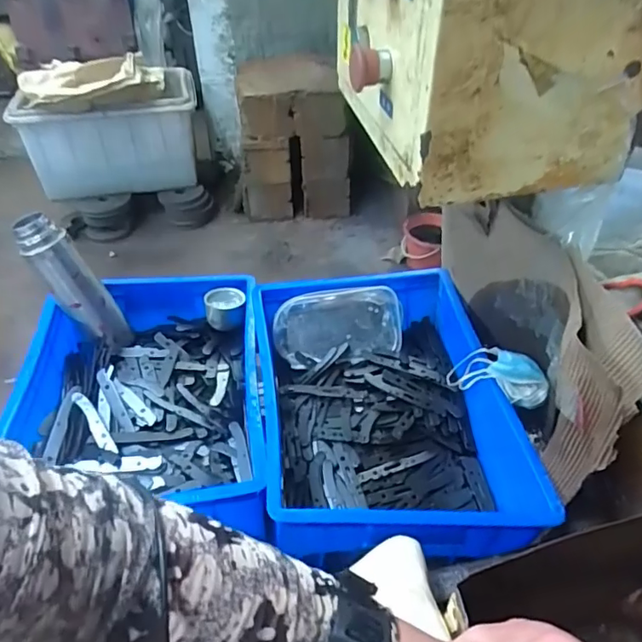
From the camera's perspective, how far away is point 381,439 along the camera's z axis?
0.707 metres

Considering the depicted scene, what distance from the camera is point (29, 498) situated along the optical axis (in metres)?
0.222

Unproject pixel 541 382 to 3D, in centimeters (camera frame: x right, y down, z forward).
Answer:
(26.7, 7.5, 63.6)

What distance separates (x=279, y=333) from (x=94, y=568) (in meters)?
0.578

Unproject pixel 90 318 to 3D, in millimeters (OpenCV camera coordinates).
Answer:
(-328, -3, 748)

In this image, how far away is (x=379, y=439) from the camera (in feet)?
2.320

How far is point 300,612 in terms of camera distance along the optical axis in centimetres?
27.9

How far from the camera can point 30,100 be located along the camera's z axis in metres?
1.809

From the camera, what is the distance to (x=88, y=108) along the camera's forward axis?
176.4 centimetres

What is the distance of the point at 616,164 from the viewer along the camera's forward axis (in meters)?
0.470

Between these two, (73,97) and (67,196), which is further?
(67,196)

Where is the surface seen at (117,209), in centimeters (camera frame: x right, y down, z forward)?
(-83.4, -45.6, 215.7)

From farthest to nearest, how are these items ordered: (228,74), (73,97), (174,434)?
(228,74)
(73,97)
(174,434)

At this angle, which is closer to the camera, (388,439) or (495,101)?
(495,101)

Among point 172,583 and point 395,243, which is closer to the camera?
point 172,583

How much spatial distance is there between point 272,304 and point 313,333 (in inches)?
3.06

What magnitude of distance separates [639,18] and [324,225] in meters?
1.883

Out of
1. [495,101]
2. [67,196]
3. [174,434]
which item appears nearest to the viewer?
[495,101]

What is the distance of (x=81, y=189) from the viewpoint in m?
2.005

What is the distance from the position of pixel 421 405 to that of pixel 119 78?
1586mm

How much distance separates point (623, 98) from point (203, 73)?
2290 mm

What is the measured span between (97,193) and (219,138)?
63.0 centimetres

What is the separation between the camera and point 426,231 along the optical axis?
2.133m
